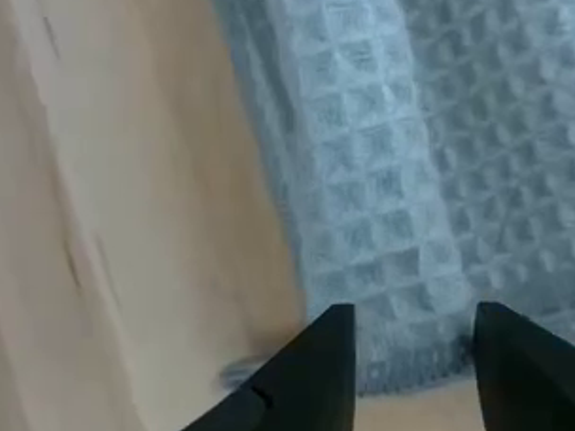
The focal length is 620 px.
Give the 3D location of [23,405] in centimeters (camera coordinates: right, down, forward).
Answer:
(-8.4, 6.2, 20.8)

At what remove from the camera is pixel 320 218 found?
0.132 m

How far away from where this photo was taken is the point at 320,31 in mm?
136

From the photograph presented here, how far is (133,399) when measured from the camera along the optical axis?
18.8 cm

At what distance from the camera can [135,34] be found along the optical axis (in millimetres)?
182

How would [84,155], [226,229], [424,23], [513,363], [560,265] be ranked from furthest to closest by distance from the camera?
[84,155] → [226,229] → [424,23] → [560,265] → [513,363]

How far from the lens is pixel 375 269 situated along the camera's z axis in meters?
0.126

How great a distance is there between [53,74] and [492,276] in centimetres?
14.4

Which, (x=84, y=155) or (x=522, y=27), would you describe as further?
(x=84, y=155)

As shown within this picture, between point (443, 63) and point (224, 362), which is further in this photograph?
point (224, 362)

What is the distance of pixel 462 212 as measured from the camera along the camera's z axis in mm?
127

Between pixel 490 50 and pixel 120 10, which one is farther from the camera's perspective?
pixel 120 10

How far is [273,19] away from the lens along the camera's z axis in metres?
0.144

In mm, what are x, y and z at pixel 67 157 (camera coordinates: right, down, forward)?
(-65, -17, 195)

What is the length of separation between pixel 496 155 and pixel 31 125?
144 millimetres

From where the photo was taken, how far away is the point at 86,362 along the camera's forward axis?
0.196 metres

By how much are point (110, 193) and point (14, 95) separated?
4.7 cm

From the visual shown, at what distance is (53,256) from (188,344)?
0.053 m

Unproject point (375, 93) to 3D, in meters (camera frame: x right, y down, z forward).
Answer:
(0.019, -0.026, 0.133)

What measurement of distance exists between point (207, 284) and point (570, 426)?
12.3 cm

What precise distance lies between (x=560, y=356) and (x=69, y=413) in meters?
0.166

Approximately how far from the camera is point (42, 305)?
0.663 ft

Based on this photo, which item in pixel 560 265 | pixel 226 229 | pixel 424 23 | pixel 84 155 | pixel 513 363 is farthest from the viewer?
pixel 84 155
